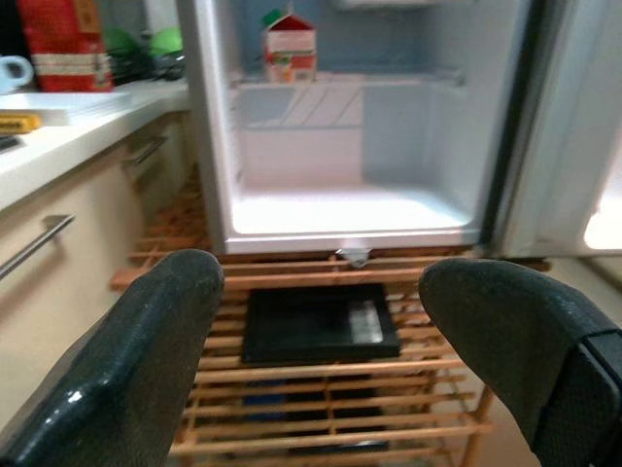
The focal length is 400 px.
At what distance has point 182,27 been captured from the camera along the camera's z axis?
16.83 inches

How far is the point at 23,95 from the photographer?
31.25 inches

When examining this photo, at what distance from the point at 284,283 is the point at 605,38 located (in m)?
0.437

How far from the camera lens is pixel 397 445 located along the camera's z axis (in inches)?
34.55

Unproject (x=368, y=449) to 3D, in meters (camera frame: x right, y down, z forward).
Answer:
(0.114, 0.471, 0.865)

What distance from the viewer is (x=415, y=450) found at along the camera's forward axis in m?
0.867

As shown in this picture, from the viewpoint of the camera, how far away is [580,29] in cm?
40.2

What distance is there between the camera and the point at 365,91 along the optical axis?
0.652 metres

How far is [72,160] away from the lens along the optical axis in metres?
0.530

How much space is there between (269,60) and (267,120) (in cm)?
12.6

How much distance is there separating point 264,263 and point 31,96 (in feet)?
2.052

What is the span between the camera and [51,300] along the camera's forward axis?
0.490 metres

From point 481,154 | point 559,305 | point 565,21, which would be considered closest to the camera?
point 559,305

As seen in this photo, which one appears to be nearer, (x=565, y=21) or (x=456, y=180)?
(x=565, y=21)

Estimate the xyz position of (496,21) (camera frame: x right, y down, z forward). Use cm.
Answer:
(21.9, -25.8, 48.2)

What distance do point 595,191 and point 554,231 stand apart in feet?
0.232

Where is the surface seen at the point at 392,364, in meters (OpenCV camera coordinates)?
(0.116, 0.200, 0.611)

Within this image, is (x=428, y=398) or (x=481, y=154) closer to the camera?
(x=481, y=154)

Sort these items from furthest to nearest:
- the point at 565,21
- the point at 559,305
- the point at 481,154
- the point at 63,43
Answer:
the point at 63,43 → the point at 481,154 → the point at 565,21 → the point at 559,305

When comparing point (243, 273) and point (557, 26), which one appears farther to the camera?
point (243, 273)

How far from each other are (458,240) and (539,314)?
0.535 meters

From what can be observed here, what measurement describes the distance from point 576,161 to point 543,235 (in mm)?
101

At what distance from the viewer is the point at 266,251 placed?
55.3cm
